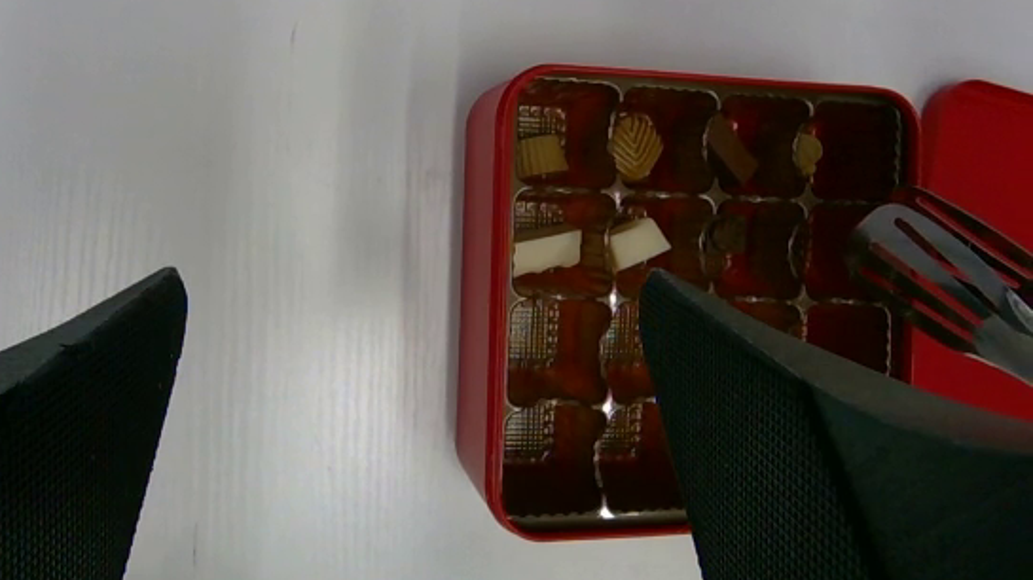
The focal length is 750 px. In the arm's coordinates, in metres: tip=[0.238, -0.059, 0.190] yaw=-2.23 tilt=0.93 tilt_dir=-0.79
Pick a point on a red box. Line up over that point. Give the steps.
Red box: pixel (563, 463)
Going straight down, the gripper lands at: (345, 260)
Error right in the image ≈ 0.094 m
Error up in the image ≈ -0.088 m
Image right, in the arm's axes = (cos(yaw), sin(yaw)) = (cos(-2.23), sin(-2.23)) = (-0.612, -0.790)
Image up, in the arm's axes = (-sin(yaw), cos(yaw)) = (0.790, -0.612)
Move = error right · image right + error up · image up = 0.094 · (-0.612, -0.790) + (-0.088) · (0.790, -0.612) = (-0.127, -0.020) m
Goal = tip + move = (0.238, -0.059) + (-0.127, -0.020) = (0.111, -0.079) m
Distance to move = √((-0.127)² + (-0.020)²) = 0.129 m
Lined up to begin with (within 0.02 m)? 0.129 ≥ 0.02, so no
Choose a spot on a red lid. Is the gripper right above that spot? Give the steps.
Red lid: pixel (977, 165)
Going straight down, the gripper lands at: (345, 260)
Error right in the image ≈ 0.320 m
Error up in the image ≈ 0.046 m
Image right, in the arm's axes = (cos(yaw), sin(yaw)) = (cos(-2.23), sin(-2.23)) = (-0.612, -0.790)
Image up, in the arm's axes = (-sin(yaw), cos(yaw)) = (0.790, -0.612)
Move = error right · image right + error up · image up = 0.320 · (-0.612, -0.790) + 0.046 · (0.790, -0.612) = (-0.160, -0.281) m
Goal = tip + move = (0.238, -0.059) + (-0.160, -0.281) = (0.078, -0.340) m
Distance to move = √((-0.160)² + (-0.281)²) = 0.323 m
Lined up (within 0.02 m)? 0.323 ≥ 0.02, so no
